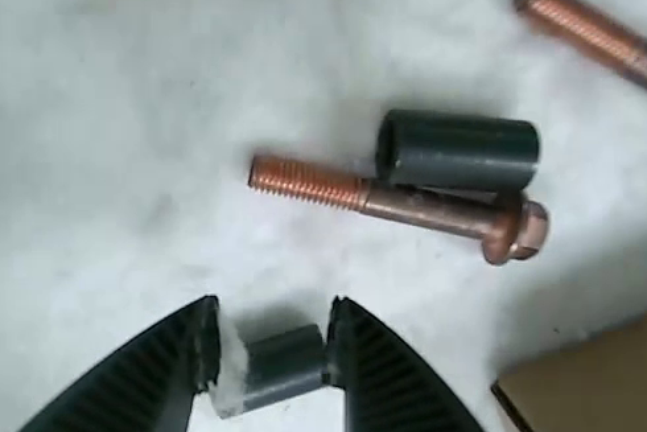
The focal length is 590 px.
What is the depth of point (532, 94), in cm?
14.0
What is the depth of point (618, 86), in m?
0.140
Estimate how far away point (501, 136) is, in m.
0.132
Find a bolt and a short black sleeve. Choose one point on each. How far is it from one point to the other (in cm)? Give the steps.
Bolt: at (388, 201), depth ~ 14.1 cm
Short black sleeve: at (276, 367), depth ~ 15.6 cm
Gap across the image ~ 5.0 cm
Depth gap = 15.6 - 14.1 = 1.5 cm
Total distance = sqrt(gap across the image**2 + depth gap**2) = sqrt(5.0**2 + 1.5**2) = 5.2 cm
